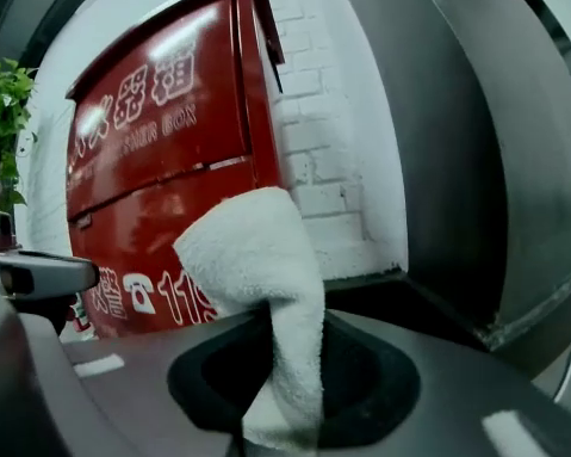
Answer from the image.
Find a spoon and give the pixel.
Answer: Spoon not visible
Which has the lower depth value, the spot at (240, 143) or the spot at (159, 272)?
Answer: The spot at (240, 143)
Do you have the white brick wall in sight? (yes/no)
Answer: Yes
